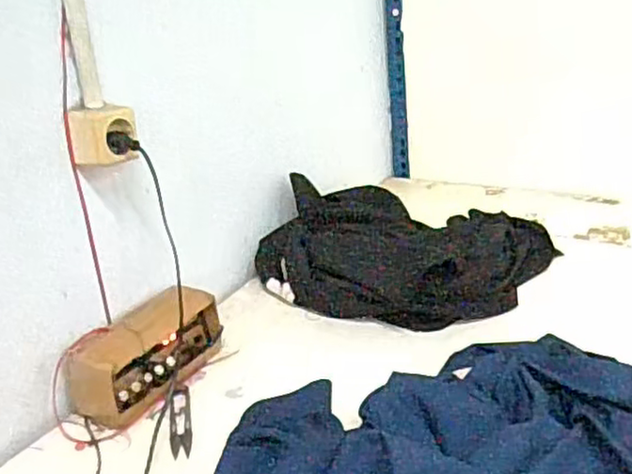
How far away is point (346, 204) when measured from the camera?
1036 millimetres

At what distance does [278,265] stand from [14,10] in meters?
0.47

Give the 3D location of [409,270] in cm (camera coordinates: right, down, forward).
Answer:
(12.7, 4.5, 91.7)

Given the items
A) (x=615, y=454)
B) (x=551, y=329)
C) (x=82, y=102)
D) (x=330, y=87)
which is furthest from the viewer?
(x=330, y=87)

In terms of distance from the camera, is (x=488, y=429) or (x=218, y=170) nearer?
(x=488, y=429)

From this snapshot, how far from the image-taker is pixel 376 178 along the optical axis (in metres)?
1.27

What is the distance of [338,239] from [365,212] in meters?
0.08

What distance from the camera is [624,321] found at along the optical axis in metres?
0.85

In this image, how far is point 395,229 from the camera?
0.98 metres

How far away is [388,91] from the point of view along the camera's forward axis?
1.32 meters

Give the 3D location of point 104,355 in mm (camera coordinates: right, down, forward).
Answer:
(-222, 124, 711)

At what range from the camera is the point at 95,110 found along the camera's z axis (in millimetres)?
709

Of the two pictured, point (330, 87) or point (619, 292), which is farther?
point (330, 87)

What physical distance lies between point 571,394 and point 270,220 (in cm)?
53.1

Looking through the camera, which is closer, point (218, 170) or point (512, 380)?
point (512, 380)

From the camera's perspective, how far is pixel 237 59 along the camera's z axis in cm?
99.0

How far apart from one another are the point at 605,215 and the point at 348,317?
50.2 centimetres

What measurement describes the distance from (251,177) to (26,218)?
38.2 centimetres

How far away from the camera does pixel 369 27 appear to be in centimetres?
122.2

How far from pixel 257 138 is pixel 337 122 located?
0.652ft

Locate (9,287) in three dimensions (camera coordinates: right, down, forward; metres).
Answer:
(-0.310, 0.051, 0.685)

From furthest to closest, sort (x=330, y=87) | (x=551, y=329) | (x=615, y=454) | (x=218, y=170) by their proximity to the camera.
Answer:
(x=330, y=87) → (x=218, y=170) → (x=551, y=329) → (x=615, y=454)

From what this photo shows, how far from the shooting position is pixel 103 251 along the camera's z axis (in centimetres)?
77.1
